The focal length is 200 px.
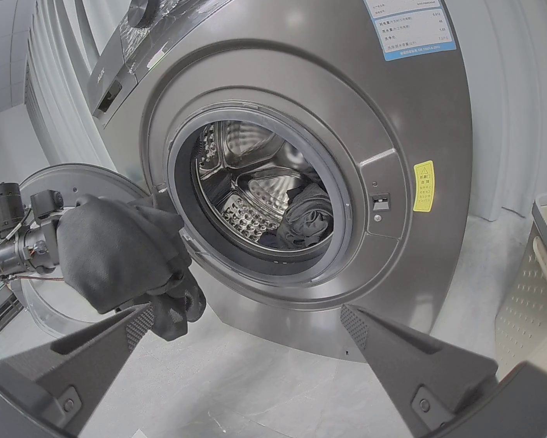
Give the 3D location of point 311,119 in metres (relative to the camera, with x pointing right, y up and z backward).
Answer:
(0.041, 0.101, -0.194)

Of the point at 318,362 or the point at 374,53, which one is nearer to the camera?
the point at 374,53

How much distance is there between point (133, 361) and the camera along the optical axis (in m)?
0.581

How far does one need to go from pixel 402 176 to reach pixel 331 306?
252 mm

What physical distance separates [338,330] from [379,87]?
1.357ft

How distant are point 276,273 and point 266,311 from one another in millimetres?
136

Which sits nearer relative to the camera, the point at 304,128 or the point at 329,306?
the point at 304,128

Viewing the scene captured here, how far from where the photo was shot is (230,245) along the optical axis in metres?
0.441

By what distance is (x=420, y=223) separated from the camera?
20.0 centimetres

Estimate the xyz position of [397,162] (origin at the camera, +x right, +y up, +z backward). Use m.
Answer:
(0.123, 0.053, -0.180)

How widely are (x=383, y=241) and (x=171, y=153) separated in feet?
1.100

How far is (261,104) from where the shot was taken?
203mm

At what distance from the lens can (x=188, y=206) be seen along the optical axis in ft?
1.241

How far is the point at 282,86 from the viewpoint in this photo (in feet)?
0.599

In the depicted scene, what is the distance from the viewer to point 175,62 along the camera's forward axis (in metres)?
0.191

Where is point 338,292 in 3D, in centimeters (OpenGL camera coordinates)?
(10.8, -12.0, -32.0)

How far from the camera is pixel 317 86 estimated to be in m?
0.170

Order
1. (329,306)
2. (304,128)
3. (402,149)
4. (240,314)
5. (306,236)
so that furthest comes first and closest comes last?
(240,314), (306,236), (329,306), (304,128), (402,149)

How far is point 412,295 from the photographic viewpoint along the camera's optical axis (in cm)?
25.8

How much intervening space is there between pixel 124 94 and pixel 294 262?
0.440 meters

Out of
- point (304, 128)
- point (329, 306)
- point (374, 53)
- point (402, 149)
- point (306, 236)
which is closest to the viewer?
point (374, 53)

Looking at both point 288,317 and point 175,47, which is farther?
point 288,317

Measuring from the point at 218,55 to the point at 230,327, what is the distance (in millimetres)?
758
